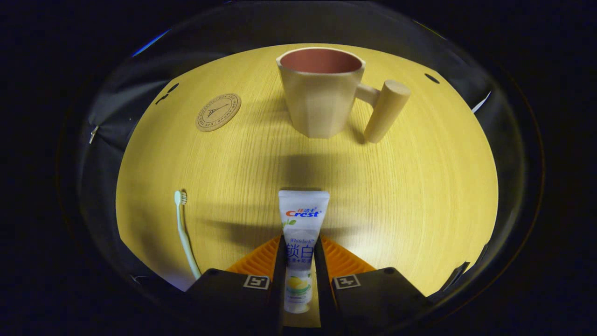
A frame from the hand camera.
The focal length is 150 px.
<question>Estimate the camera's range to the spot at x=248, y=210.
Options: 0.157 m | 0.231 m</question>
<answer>0.157 m</answer>
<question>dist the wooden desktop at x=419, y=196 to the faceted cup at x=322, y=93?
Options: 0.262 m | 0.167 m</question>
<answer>0.167 m</answer>
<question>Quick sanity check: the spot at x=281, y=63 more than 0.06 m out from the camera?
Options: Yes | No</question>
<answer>Yes</answer>
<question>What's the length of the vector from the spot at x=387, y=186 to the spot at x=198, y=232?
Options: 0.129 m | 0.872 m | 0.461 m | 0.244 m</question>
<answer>0.244 m</answer>
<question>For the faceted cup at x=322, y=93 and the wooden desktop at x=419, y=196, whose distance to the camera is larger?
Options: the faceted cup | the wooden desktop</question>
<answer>the wooden desktop</answer>
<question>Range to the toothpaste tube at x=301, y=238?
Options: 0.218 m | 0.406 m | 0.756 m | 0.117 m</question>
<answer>0.117 m</answer>
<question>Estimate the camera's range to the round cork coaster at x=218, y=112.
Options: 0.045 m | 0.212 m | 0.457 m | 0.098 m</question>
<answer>0.212 m</answer>
